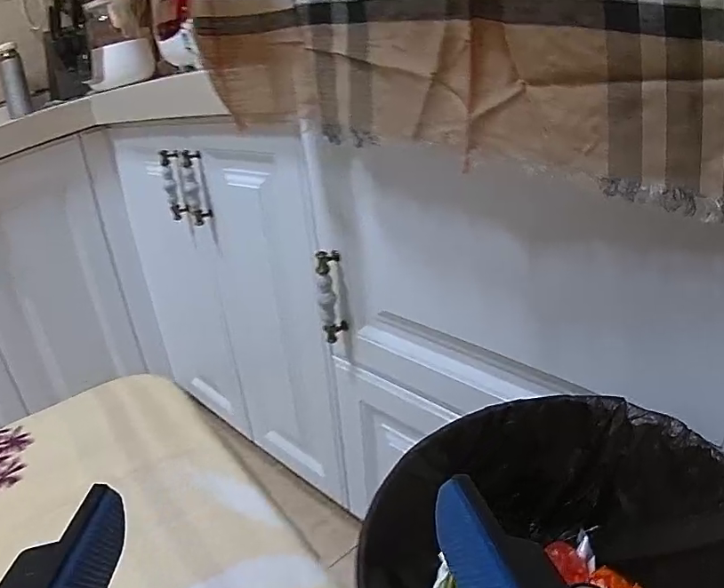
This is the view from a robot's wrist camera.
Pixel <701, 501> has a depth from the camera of 12in.
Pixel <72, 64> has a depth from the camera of 45in.
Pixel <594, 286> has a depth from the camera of 16in.
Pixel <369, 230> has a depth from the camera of 23in.
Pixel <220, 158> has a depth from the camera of 28in.
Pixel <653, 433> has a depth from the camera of 14in.
